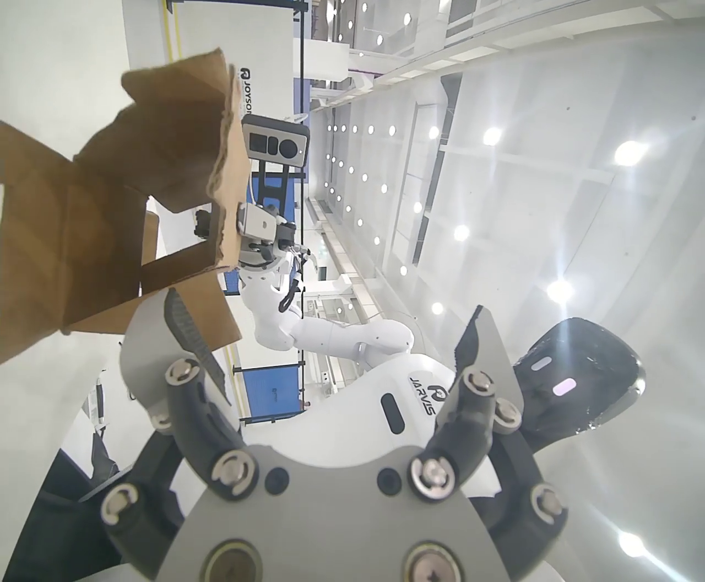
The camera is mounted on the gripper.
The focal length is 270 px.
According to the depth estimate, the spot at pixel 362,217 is 324 inches from the camera.
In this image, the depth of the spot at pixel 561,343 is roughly 17 inches.
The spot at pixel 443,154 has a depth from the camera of 214 inches.
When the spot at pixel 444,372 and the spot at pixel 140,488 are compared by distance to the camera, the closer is the spot at pixel 140,488.
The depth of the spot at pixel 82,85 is 13 inches.
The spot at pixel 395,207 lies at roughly 269 inches from the camera.
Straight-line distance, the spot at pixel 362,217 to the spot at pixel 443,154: 125 inches.
